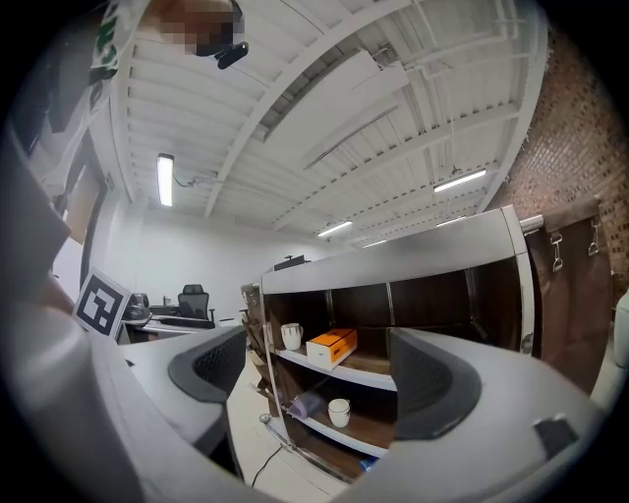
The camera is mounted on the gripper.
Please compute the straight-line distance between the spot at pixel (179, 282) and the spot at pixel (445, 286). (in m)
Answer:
3.81 m
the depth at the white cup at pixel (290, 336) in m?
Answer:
0.52 m
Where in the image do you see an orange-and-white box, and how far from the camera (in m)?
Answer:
(329, 347), 0.36 m
